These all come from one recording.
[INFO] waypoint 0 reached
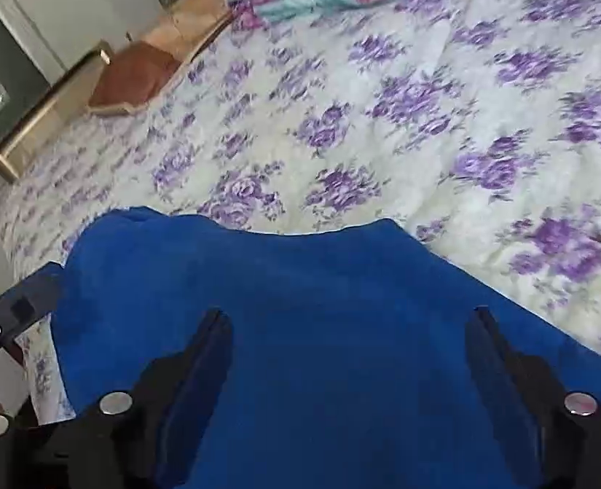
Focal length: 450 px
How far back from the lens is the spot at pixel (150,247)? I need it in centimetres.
I'd estimate 29.1 centimetres.
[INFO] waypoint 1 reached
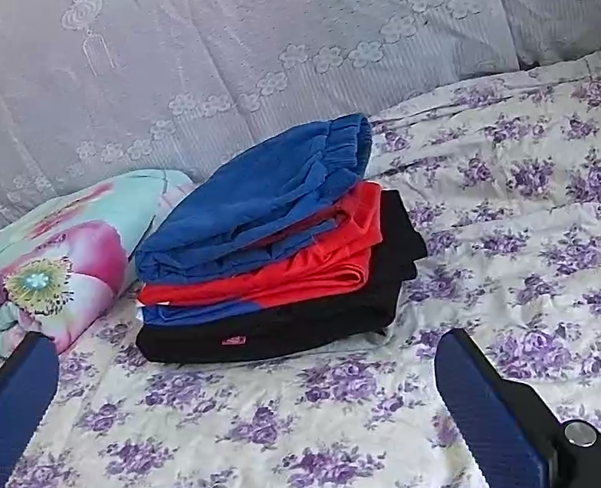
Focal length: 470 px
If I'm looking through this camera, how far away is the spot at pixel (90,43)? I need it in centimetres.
I'd say 75.8 centimetres.
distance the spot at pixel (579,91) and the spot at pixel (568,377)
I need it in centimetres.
I'd say 43.5 centimetres.
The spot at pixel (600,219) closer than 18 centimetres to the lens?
no
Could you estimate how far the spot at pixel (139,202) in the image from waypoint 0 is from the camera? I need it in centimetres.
It's 44.6 centimetres away.
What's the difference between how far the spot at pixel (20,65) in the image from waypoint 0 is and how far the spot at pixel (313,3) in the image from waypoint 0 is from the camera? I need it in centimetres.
89.1 centimetres, approximately.
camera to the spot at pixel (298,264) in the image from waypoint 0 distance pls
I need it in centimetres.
About 23.9 centimetres from the camera.
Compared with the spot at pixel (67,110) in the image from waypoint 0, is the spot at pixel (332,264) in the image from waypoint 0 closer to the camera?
yes
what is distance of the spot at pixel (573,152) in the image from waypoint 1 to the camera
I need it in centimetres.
Its depth is about 49.3 centimetres.
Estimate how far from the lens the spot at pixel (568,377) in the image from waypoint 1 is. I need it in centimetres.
29.4 centimetres or so.
